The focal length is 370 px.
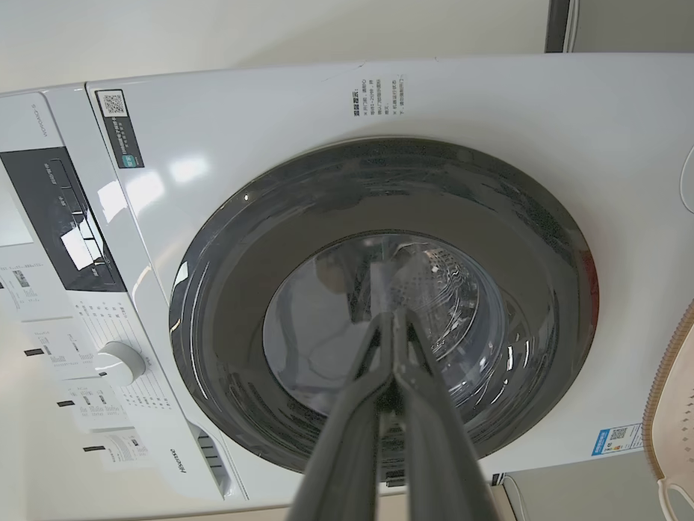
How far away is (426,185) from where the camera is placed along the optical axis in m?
0.34

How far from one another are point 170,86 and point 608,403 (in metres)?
0.65

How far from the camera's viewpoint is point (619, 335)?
1.414 ft

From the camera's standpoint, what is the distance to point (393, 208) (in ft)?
1.16

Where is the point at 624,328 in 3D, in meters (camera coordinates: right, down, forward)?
(0.361, 0.087, 0.428)

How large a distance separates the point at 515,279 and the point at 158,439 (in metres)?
0.53

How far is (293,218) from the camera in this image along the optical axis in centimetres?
35.8

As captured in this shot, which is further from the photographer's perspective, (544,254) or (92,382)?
(92,382)

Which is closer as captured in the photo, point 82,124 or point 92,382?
point 82,124

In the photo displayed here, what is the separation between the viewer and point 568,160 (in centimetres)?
35.6

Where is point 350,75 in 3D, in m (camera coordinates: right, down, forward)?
(0.004, -0.164, 0.339)

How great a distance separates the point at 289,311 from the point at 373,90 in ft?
0.81

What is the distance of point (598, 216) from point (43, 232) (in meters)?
0.60

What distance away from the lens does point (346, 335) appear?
462 millimetres

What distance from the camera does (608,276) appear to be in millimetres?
408

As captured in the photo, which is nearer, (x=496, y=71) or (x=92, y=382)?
(x=496, y=71)

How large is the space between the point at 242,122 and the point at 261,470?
501mm

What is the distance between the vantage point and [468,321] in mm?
439

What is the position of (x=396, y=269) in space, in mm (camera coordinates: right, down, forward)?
(56, 10, 412)

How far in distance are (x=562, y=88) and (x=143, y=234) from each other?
0.44 meters

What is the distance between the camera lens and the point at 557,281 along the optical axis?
0.38 metres
